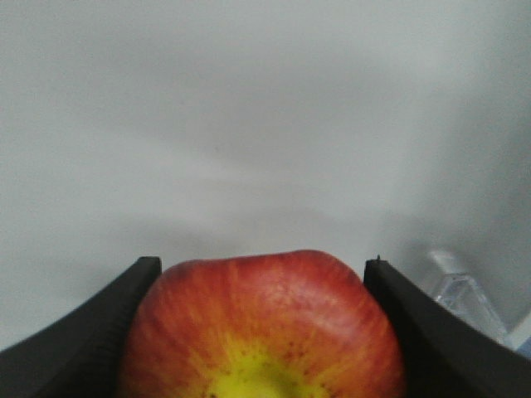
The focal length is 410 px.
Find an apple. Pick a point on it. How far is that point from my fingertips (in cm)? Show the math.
Where the fingertips would meet: at (266, 289), depth ~ 12.0 cm
Apple: at (280, 325), depth ~ 8.8 cm
Ahead = object depth - fingertip depth = 8.8 - 12.0 = -3.2 cm
Right of the fingertips ~ 0.3 cm
Down from the fingertips ~ -0.1 cm
Total distance = sqrt(ahead**2 + right**2 + down**2) = sqrt((-3.2)**2 + 0.3**2 + (-0.1)**2) = 3.2 cm
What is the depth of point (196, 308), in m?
0.087
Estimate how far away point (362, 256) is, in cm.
19.0
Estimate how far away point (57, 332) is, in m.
0.077
